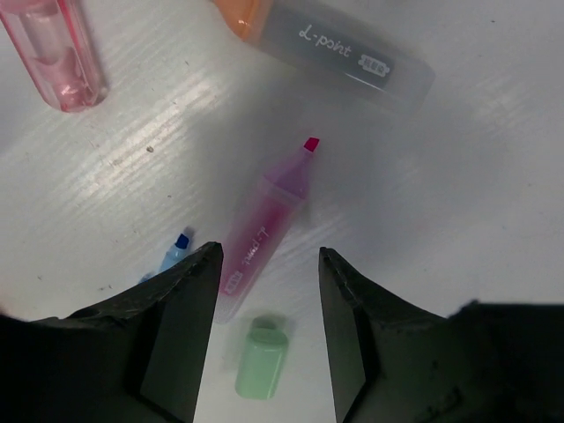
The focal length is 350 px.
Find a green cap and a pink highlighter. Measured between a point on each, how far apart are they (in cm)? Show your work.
Green cap: at (267, 344), depth ≈ 17.9 cm
Pink highlighter: at (256, 237), depth ≈ 15.8 cm
Offset across the image ≈ 5.7 cm
Depth offset = 17.9 − 15.8 = 2.1 cm
Total distance = √(offset across the image² + depth offset²) = √(5.7² + 2.1²) = 6.1 cm
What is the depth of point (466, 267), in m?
0.191
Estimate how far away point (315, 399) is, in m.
0.217
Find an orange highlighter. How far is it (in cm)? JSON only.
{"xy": [304, 33], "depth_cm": 13.1}
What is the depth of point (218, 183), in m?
0.160
